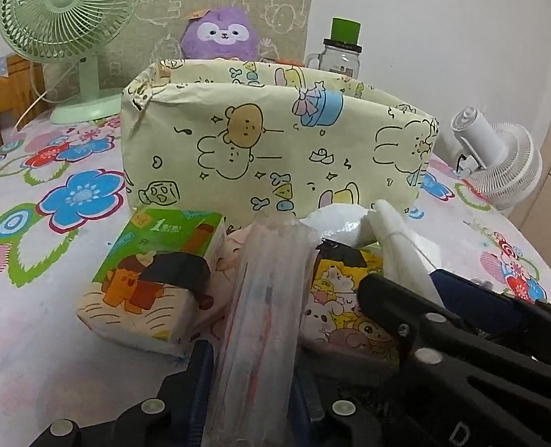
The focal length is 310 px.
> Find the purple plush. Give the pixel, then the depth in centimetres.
(219, 37), 46 cm
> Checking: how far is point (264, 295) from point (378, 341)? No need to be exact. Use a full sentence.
The estimated distance from point (378, 341) to point (264, 295) is 5 cm.
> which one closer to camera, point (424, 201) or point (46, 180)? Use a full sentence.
Of point (424, 201) and point (46, 180), the lower depth value goes to point (46, 180).
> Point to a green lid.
(345, 30)
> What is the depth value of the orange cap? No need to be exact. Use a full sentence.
I can't tell, because I don't see any orange cap.
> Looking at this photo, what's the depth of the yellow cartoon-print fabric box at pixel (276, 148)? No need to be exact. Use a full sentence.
By my estimate, the yellow cartoon-print fabric box at pixel (276, 148) is 16 cm from the camera.
